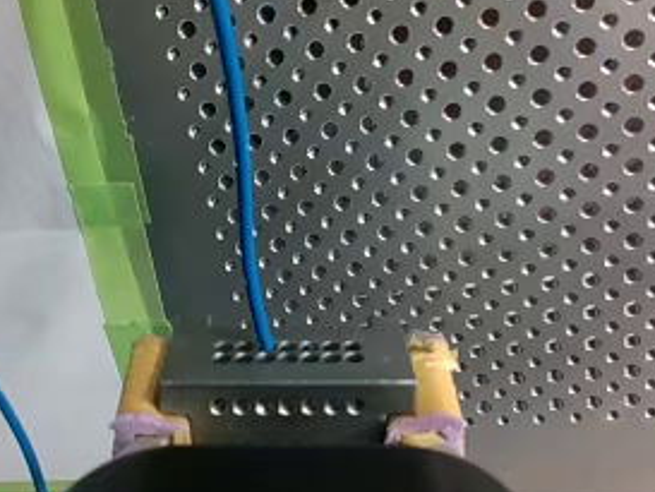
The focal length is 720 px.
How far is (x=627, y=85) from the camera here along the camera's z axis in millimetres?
346

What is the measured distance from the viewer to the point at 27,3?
35.1cm

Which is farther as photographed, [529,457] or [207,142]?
[529,457]

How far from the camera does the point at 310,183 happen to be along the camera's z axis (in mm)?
381

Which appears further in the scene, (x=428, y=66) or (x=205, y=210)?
(x=205, y=210)

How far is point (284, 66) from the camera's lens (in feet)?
1.155

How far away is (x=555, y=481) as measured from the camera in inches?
17.61

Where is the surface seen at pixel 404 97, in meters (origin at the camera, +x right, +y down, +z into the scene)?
(0.037, -0.072, 0.354)

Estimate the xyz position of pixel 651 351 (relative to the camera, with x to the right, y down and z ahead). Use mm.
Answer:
(176, 58, 408)

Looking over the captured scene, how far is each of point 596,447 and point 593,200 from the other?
15.7cm

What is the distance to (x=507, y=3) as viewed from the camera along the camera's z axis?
330mm

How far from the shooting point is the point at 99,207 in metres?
0.397

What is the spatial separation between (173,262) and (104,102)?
98 mm

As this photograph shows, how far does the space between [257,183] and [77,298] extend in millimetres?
139

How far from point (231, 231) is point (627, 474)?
0.898 ft

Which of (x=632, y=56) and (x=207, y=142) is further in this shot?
(x=207, y=142)

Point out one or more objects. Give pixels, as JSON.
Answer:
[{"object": "connector", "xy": [286, 387]}]

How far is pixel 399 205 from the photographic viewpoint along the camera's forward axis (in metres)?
0.381
